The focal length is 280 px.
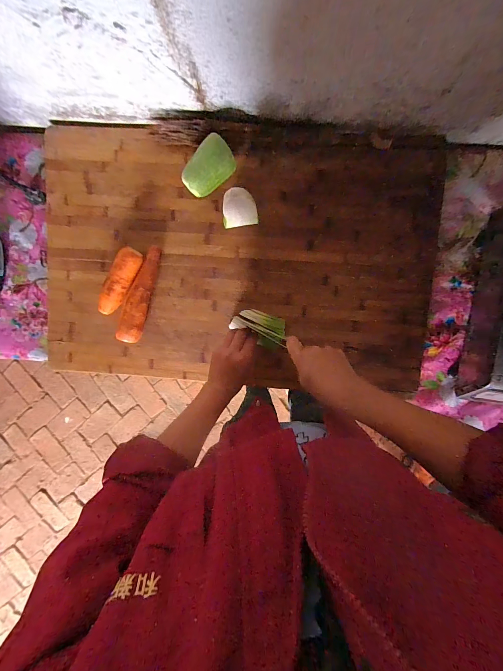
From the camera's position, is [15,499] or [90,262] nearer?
[90,262]

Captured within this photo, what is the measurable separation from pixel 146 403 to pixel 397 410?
4.288 ft

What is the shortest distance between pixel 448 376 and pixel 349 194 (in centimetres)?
43.1

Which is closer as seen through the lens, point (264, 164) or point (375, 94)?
point (375, 94)

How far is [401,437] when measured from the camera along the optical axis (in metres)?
0.36

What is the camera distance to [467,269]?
572mm

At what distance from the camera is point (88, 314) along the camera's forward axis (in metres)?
0.61

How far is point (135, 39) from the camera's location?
1.256 ft

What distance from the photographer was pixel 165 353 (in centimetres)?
59.8

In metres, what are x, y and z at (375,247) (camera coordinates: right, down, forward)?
(0.243, -0.172, 0.548)

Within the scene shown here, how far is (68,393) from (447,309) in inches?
64.85

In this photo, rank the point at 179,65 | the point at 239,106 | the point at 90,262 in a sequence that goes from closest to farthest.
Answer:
the point at 179,65
the point at 239,106
the point at 90,262

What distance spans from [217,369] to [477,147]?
678 mm

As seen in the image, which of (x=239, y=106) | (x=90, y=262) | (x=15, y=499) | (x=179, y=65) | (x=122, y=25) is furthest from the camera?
(x=15, y=499)

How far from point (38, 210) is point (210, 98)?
42.0 cm

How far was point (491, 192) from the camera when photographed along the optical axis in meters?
0.56

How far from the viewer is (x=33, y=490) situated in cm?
151.2

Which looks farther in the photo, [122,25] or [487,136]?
[487,136]

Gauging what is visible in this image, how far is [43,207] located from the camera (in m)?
0.59

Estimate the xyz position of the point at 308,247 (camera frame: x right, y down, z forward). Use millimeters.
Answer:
(113, -175, 557)

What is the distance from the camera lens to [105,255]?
0.58 m

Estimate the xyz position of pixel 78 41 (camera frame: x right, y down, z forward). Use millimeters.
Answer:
(-239, -407, 387)

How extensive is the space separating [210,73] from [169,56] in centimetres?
6.2
